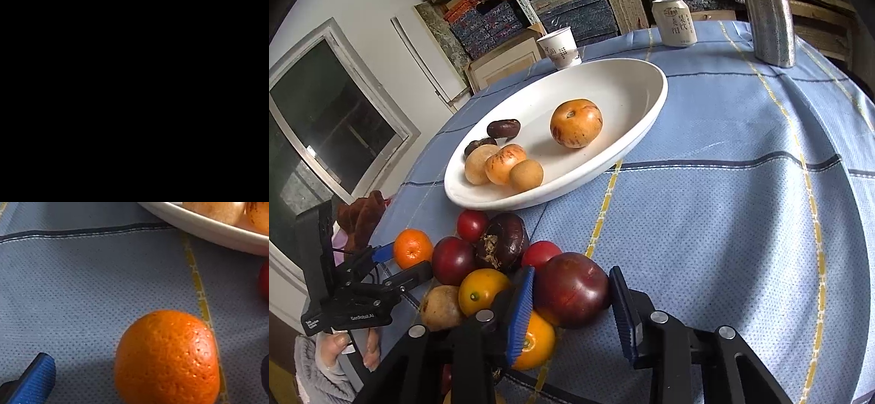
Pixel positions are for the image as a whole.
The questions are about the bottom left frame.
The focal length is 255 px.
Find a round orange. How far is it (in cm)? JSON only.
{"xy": [167, 366], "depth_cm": 8.0}
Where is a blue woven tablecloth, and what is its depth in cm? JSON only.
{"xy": [37, 281], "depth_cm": 15.1}
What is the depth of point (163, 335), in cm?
8.7
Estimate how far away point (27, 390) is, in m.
0.082
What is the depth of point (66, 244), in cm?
17.3
